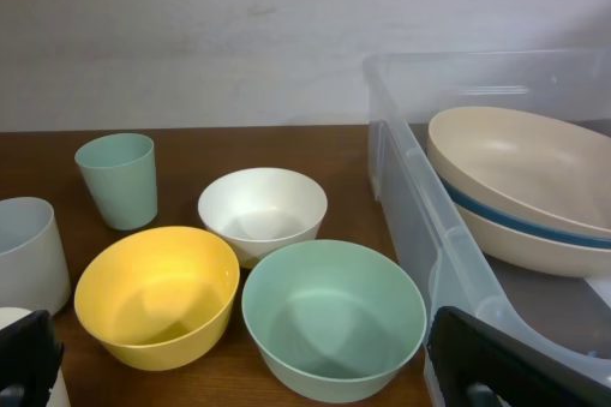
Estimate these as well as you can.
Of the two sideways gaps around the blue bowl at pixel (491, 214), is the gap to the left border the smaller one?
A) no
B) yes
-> A) no
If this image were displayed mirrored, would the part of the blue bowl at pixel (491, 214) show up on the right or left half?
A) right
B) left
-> B) left
